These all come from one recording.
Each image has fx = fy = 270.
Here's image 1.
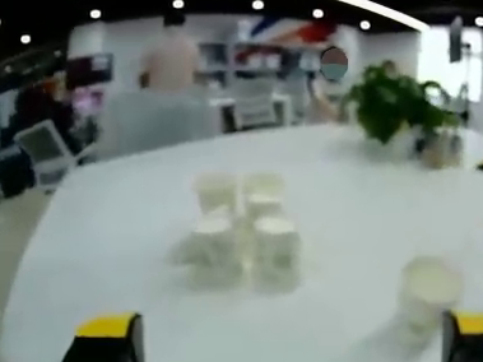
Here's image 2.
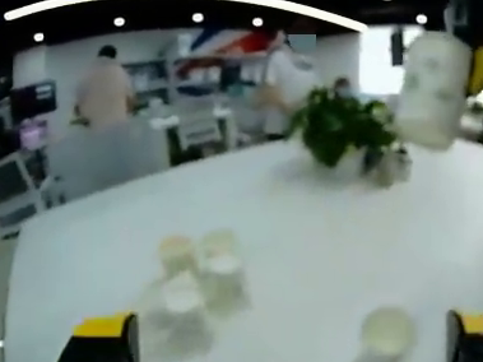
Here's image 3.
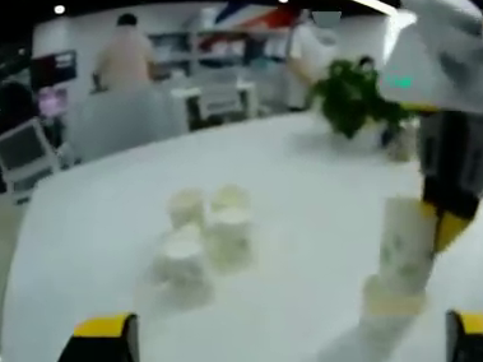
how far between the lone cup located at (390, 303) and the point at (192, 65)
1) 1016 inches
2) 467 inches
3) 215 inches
3
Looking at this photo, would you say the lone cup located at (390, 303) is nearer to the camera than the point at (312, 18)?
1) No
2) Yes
2
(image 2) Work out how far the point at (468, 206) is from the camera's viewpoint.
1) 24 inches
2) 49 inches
1
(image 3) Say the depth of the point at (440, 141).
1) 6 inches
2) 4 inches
1
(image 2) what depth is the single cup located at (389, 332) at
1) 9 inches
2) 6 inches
1
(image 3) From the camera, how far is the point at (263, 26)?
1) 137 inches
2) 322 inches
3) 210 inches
3
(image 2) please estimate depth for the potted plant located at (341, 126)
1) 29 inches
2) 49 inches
1
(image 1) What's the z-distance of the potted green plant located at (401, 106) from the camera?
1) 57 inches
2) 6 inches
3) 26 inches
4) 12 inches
3
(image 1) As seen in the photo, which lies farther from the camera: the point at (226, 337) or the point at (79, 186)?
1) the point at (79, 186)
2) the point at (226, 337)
1
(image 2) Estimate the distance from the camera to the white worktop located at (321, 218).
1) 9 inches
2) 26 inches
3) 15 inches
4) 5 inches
2
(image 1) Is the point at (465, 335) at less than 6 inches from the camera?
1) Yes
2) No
1
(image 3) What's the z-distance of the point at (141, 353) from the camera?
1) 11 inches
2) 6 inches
1
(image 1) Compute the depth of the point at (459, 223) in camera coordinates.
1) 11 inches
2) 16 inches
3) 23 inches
2
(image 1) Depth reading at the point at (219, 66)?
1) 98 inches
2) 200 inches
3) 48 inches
2
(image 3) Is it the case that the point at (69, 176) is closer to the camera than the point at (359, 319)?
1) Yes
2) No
2
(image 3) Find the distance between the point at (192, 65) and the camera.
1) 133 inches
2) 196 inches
2
